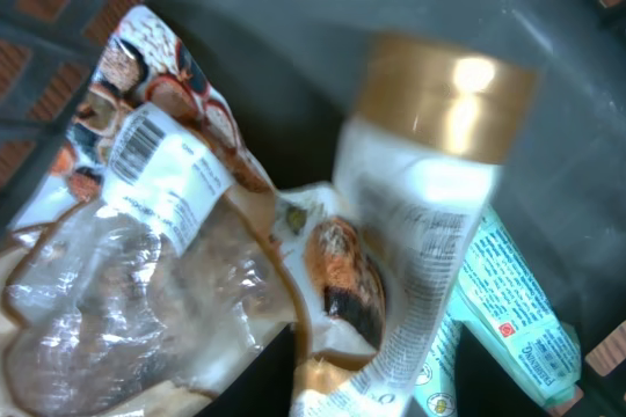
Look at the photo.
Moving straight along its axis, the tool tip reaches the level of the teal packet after 0.050 m.
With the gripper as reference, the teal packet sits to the right.
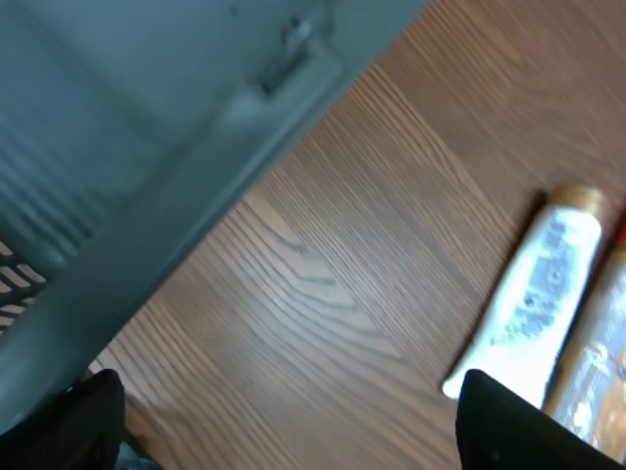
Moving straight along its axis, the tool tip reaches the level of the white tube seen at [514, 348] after 0.210 m.
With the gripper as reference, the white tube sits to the right.
